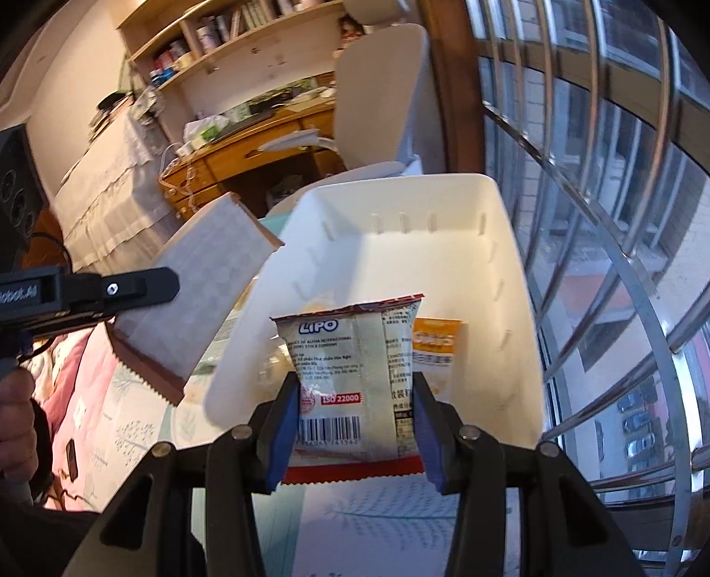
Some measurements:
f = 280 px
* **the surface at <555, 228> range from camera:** 96.0 cm
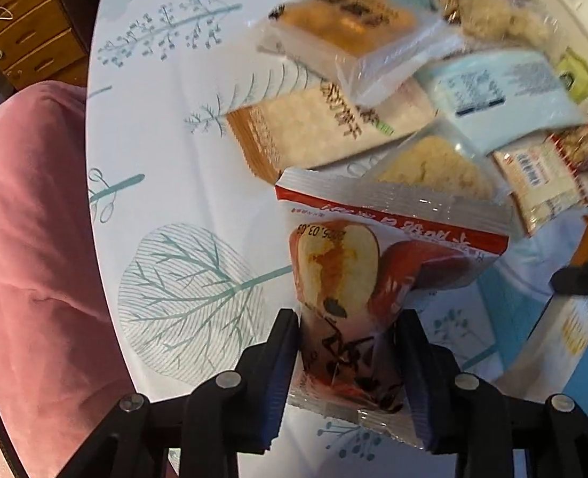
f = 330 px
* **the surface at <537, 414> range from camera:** 5.7 cm
